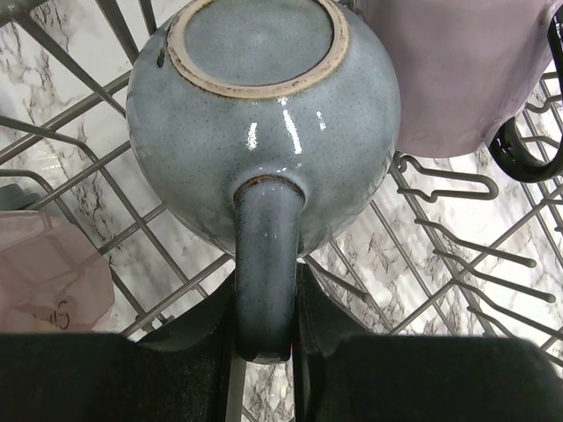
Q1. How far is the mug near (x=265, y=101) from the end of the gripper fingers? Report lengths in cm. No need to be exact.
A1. 8 cm

